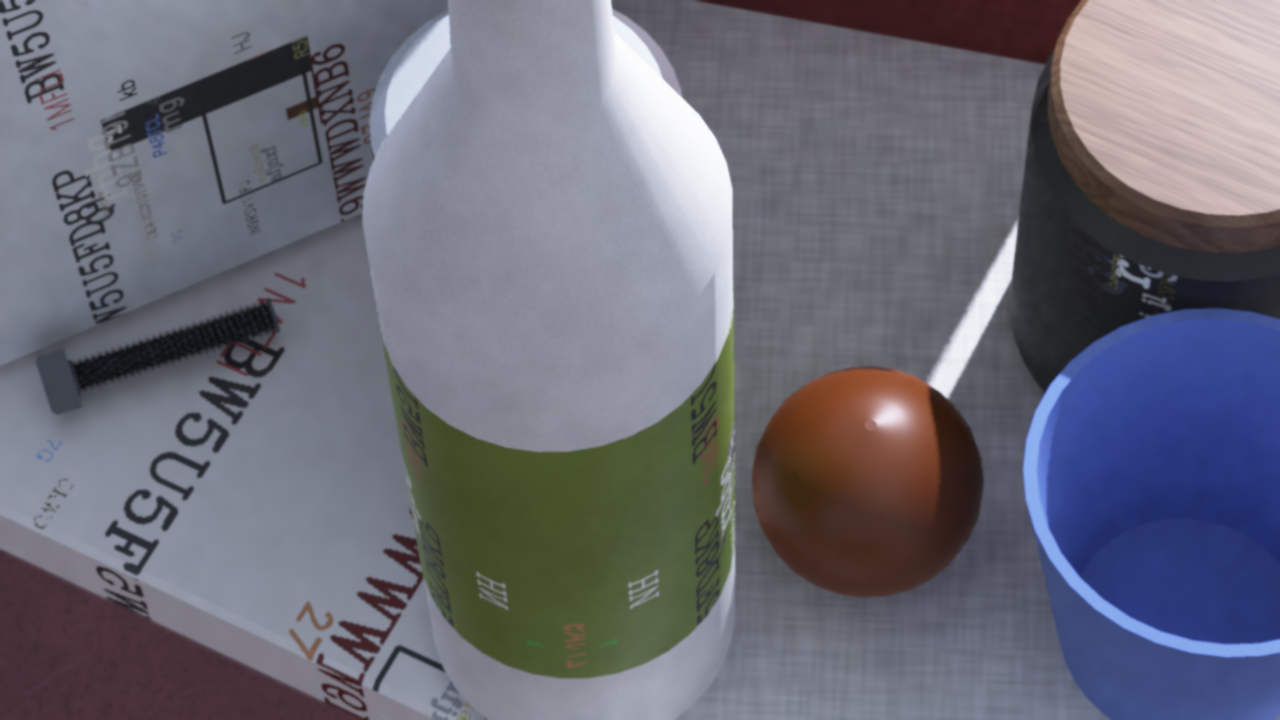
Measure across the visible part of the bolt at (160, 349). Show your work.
True span ≈ 6.2 cm
Endpoints: (44, 386), (274, 314)
Span in the image = √((274 - 44)² + (386 - 314)²) = 241 px
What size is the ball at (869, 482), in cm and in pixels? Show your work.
True span ≈ 5.6 cm
Endpoints: (752, 482), (983, 482)
Span in the image = 983 - 752 = 231 px
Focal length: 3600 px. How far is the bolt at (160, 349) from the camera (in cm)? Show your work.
Distance from the camera = focal length · true span / span in the image = 3600 · 6.2 / 241 = 92.6 cm
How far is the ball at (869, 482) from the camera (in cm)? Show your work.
Distance from the camera = focal length · true span / span in the image = 3600 · 5.6 / 231 = 87.3 cm
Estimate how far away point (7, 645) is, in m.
1.877
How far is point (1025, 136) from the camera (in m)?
0.966
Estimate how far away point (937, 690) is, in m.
0.885
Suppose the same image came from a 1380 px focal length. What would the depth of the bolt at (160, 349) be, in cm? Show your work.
Distance from the camera = focal length · true span / span in the image = 1380 · 6.2 / 241 = 35.5 cm
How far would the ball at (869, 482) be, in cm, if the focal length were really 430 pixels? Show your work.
Distance from the camera = focal length · true span / span in the image = 430 · 5.6 / 231 = 10.4 cm
